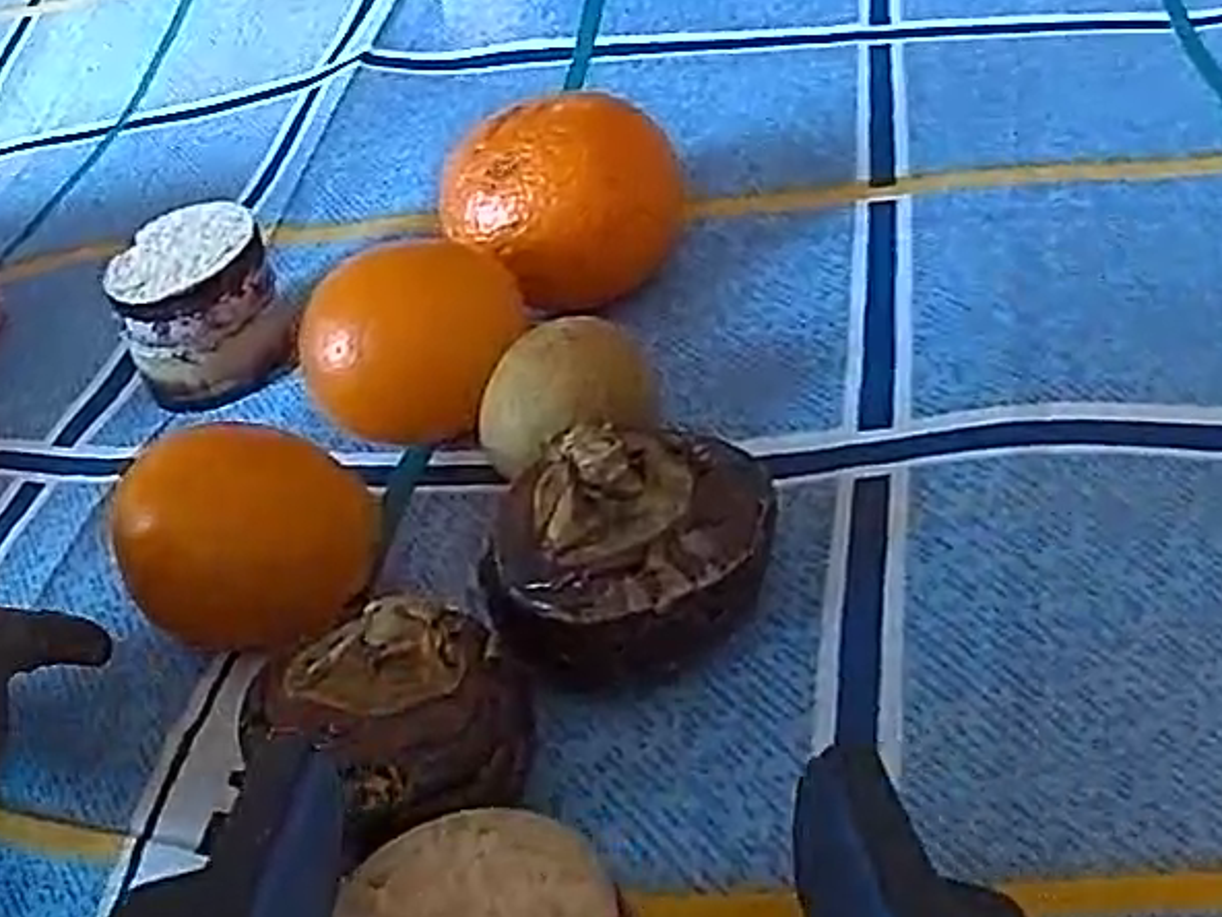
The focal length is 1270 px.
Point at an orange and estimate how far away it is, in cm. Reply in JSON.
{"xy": [560, 184], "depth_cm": 22.2}
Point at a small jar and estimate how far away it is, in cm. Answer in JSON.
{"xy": [193, 288], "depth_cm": 22.7}
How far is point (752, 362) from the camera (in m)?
0.214
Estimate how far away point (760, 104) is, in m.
0.285
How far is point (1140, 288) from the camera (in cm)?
20.0
